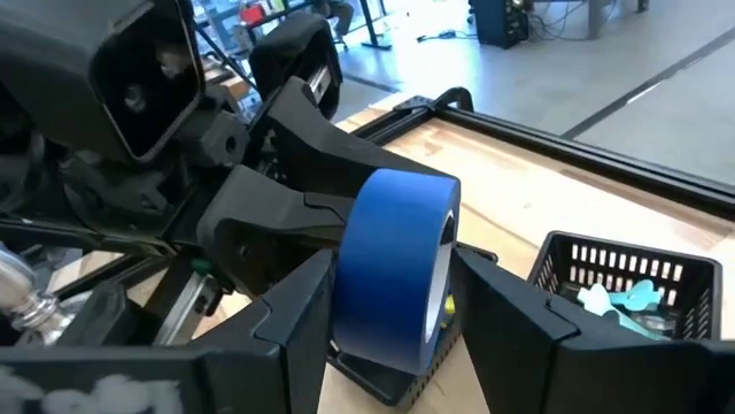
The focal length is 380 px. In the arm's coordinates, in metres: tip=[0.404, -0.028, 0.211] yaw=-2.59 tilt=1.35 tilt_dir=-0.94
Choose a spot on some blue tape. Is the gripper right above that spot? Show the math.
Blue tape: at (395, 270)
Where the gripper would land: (402, 270)
Gap right in the picture ≈ 0.001 m
Gap up in the picture ≈ -0.011 m
Picture right, in the arm's axes = (cos(yaw), sin(yaw)) = (cos(-2.59), sin(-2.59)) = (-0.852, -0.524)
Picture up, in the arm's axes = (-sin(yaw), cos(yaw)) = (0.524, -0.852)
Move = gap right * picture right + gap up * picture up = 0.001 * (-0.852, -0.524) + (-0.011) * (0.524, -0.852) = (-0.007, 0.009) m
Target = tip + move = (0.404, -0.028) + (-0.007, 0.009) = (0.397, -0.019) m
Distance to move = sqrt((-0.007)^2 + 0.009^2) = 0.011 m
Lined up (within 0.02 m)? 0.011 < 0.02, so yes
